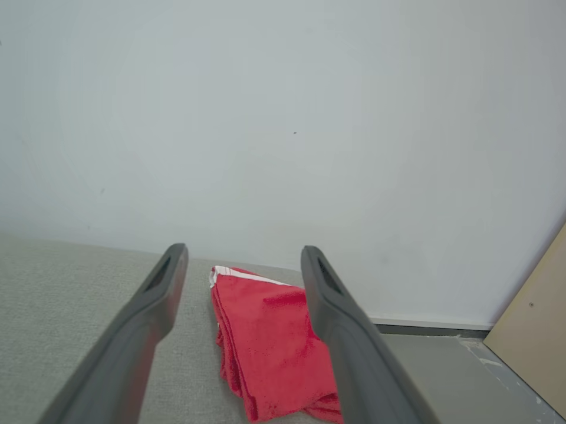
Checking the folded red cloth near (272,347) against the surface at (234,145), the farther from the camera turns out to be the surface at (234,145).
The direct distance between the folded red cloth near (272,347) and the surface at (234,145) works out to 17 in.
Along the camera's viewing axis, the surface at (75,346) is 9 in out.
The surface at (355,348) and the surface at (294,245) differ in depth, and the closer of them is the surface at (355,348).
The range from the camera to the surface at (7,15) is 16 in.
